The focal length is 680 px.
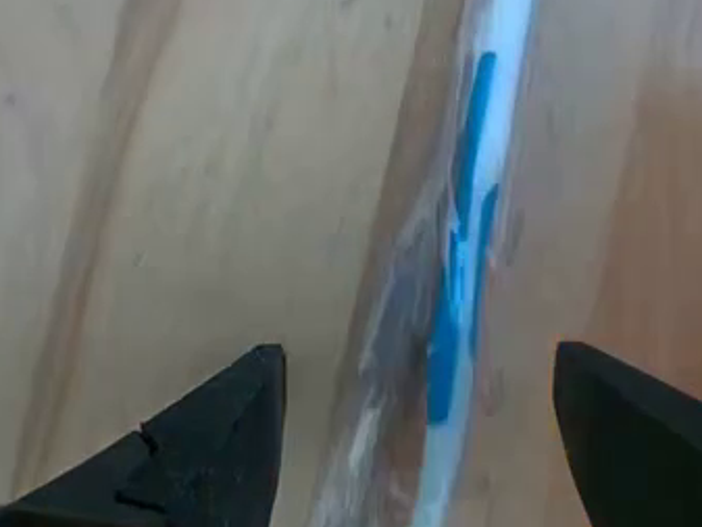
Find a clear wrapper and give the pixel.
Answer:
[461, 284]

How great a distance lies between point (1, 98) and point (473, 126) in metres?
0.077

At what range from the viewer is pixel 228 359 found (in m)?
0.110

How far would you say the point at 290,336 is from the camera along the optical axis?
11.3 cm

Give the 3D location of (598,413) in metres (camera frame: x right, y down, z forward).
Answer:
(0.033, 0.020, 0.090)

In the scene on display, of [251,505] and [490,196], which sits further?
[490,196]

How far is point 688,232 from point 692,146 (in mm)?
17

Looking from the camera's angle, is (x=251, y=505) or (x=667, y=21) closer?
(x=251, y=505)

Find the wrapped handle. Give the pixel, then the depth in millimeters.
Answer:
(411, 492), 120 millimeters

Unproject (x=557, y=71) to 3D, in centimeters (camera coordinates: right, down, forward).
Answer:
(3.8, -3.6, 12.4)

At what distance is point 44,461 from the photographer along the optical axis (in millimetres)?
103

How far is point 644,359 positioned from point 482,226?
0.145ft

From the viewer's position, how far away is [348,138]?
11.4 cm

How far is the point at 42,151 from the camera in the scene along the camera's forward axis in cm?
10.1

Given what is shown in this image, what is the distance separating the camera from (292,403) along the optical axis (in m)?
0.113

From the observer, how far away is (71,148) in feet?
0.334

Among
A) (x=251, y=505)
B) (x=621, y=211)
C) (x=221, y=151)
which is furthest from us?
(x=621, y=211)

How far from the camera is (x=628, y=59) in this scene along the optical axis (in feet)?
0.419

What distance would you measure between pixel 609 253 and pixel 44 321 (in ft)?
0.328
